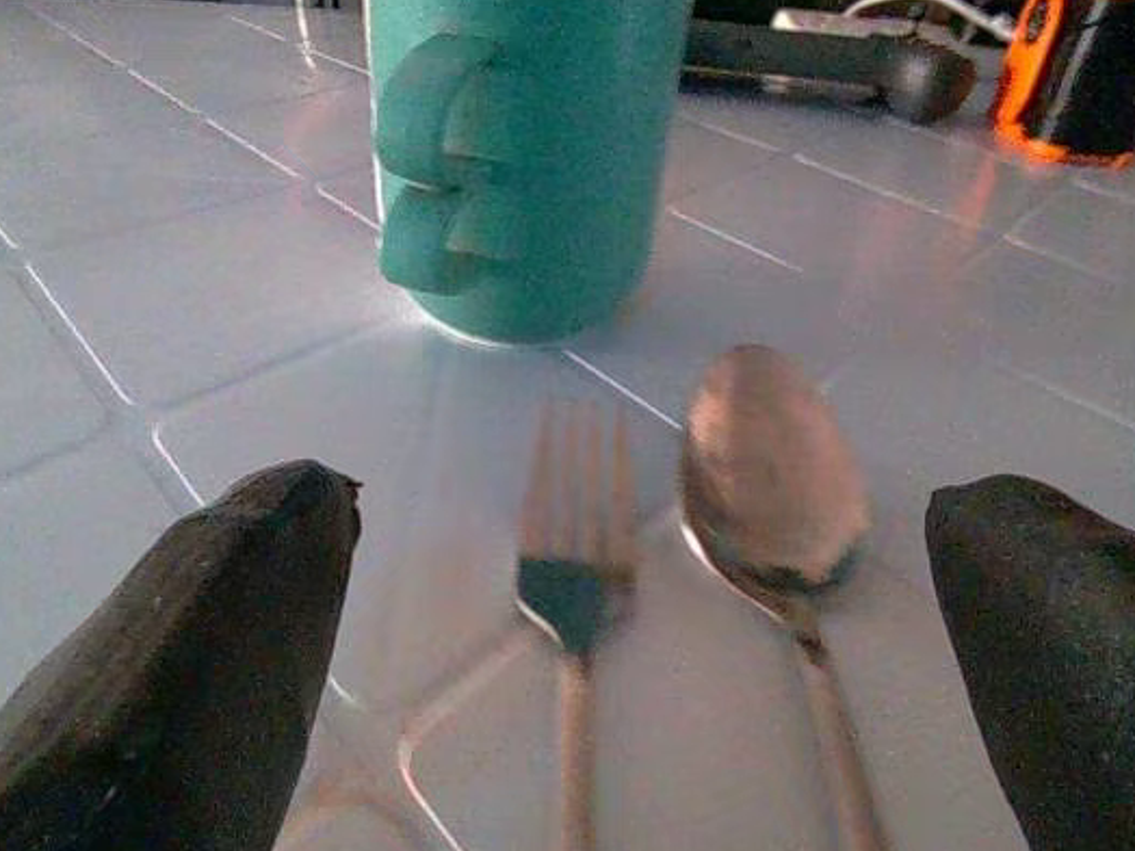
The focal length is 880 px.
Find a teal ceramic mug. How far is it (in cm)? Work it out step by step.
Position in the image: (523, 133)
Endpoints: (370, 125), (663, 158)
Size in the image = sqrt((663 - 370)**2 + (158 - 125)**2) = 295 px
Real size ~ 7.3 cm
Depth = focal length * real size / size in the image = 880 * 7.3 / 295 = 21.8 cm
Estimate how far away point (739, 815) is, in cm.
13.3
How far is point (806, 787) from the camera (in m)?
0.138
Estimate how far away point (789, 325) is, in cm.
26.9
